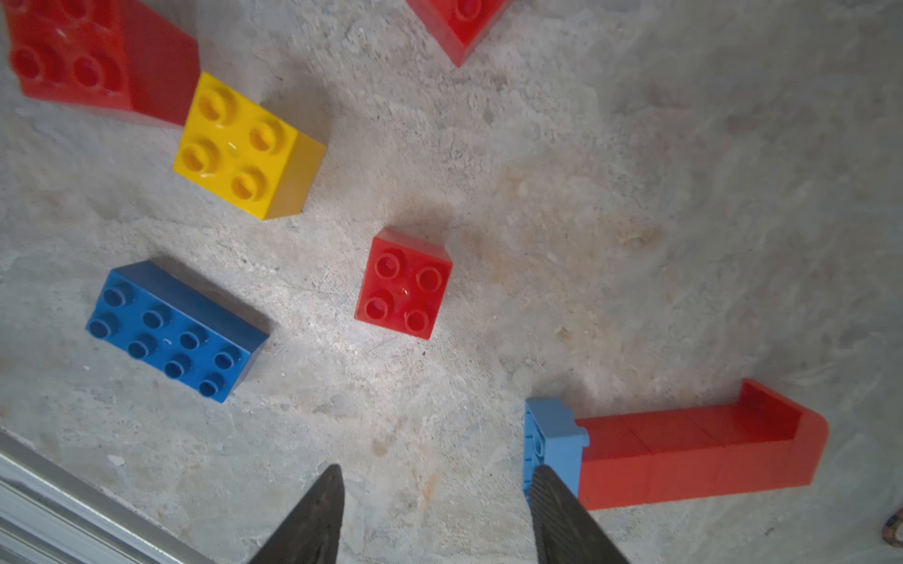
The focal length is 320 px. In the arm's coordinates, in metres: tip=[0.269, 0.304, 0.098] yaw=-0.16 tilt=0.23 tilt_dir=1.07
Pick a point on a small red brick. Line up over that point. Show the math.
Small red brick: pixel (404, 283)
Going straight down, the gripper lands at: (429, 355)
Error right in the picture ≈ -0.012 m
Error up in the picture ≈ 0.047 m
Picture right, in the arm's axes = (cos(yaw), sin(yaw)) = (cos(-0.16), sin(-0.16)) = (0.987, -0.159)
Picture up, in the arm's axes = (-sin(yaw), cos(yaw)) = (0.159, 0.987)
Move = error right · picture right + error up · picture up = -0.012 · (0.987, -0.159) + 0.047 · (0.159, 0.987) = (-0.004, 0.048) m
Target = tip + move = (0.269, 0.304) + (-0.004, 0.048) = (0.265, 0.352) m
Distance to move = √((-0.004)² + 0.048²) = 0.048 m
Lined up before moving (within 0.02 m)? 0.048 ≥ 0.02, so no
